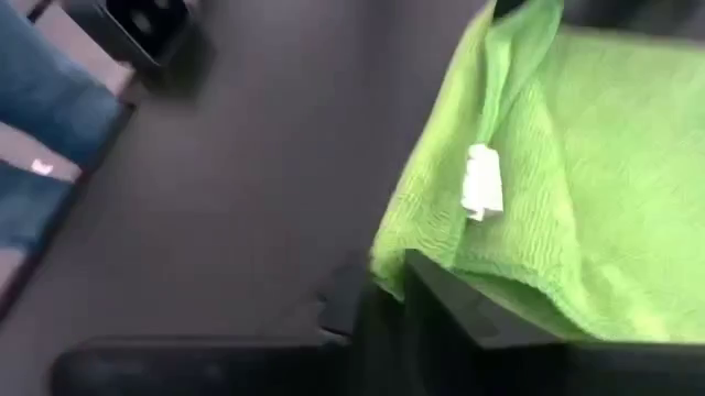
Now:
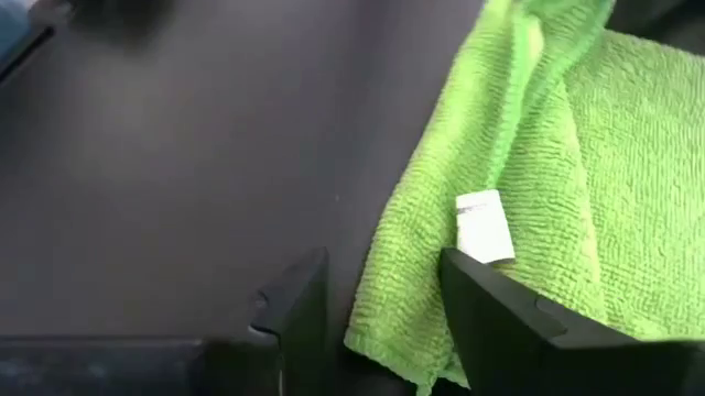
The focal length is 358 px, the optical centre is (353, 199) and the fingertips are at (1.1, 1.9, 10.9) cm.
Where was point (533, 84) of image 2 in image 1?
[508, 84]
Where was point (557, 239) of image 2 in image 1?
[537, 206]
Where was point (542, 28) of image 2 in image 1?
[511, 44]
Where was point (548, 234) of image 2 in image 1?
[529, 201]
